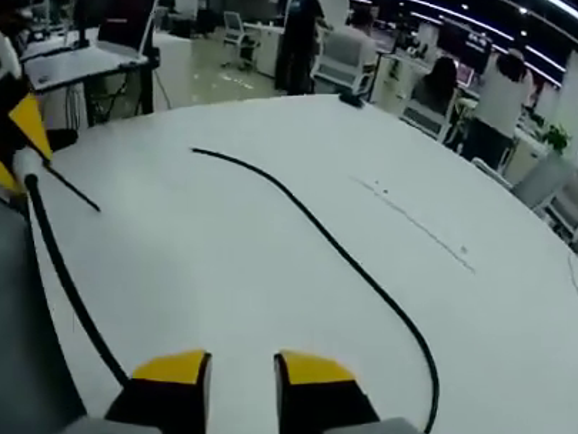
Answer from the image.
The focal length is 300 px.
- camera-to-point at column 90, row 413 distance: 0.18 metres.
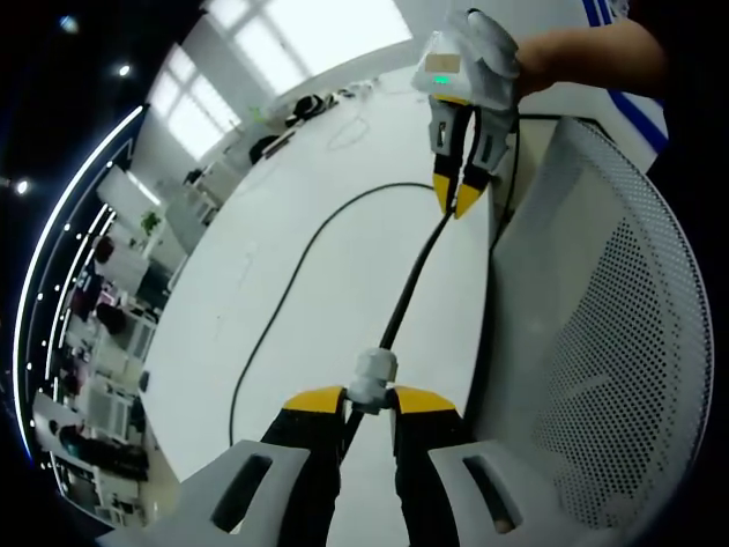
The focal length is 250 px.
- camera-to-point at column 538, row 256 distance: 0.20 metres.
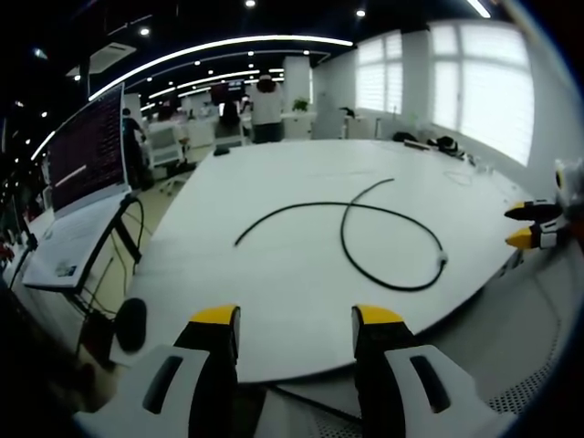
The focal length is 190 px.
- camera-to-point at column 248, row 163 distance: 0.82 metres.
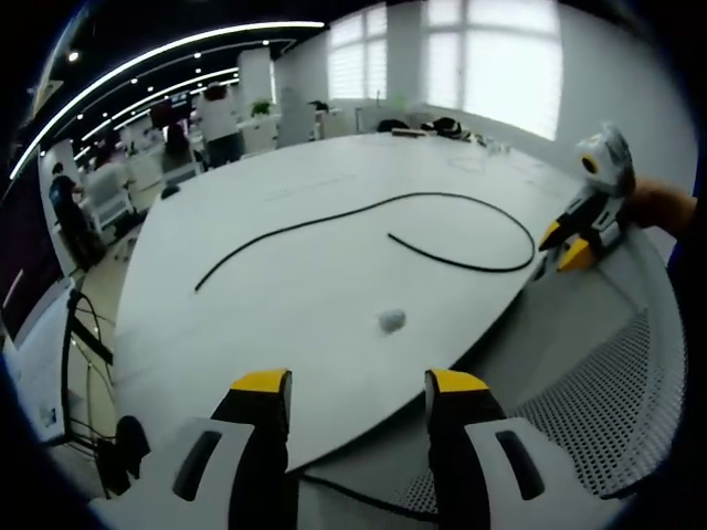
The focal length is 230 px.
- camera-to-point at column 165, row 311 distance: 0.31 metres.
